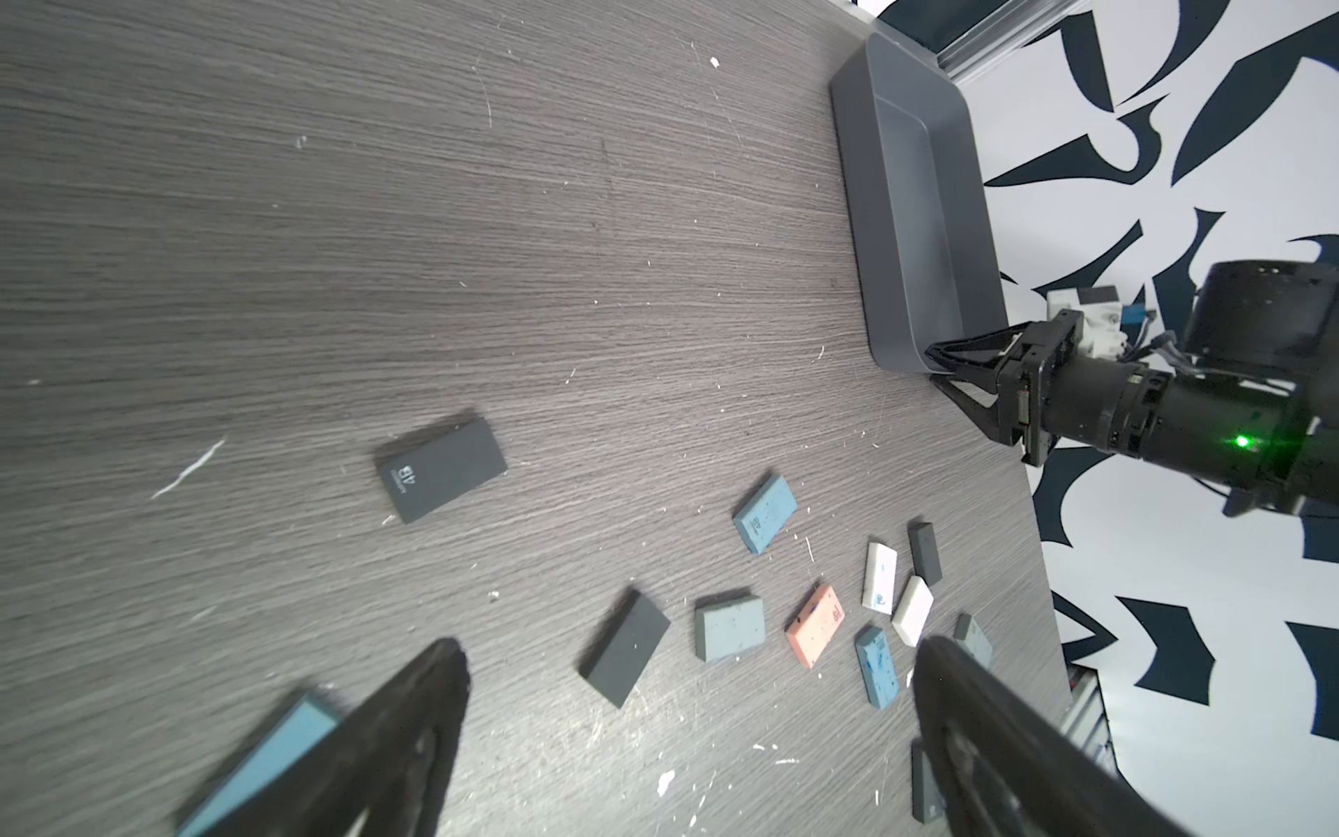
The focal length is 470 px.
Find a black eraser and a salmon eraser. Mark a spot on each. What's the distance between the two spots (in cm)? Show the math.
Black eraser: at (448, 466), depth ≈ 19.9 cm
Salmon eraser: at (811, 632), depth ≈ 30.6 cm
Gap in the image plane ≈ 21.8 cm
Depth gap = 30.6 − 19.9 = 10.7 cm
Total distance = √(gap in the image plane² + depth gap²) = √(21.8² + 10.7²) = 24.3 cm
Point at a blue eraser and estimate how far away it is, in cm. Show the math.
Pixel: (769, 510)
Edges: (743, 540), (788, 488)
Size in the image = √((788 − 743)² + (540 − 488)²) = 69 px
Real size ≈ 4.6 cm
Depth = focal length × real size / size in the image = 470 × 4.6 / 69 = 31.3 cm
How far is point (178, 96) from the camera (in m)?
0.171
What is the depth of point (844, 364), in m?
0.379
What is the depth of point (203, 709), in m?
0.155
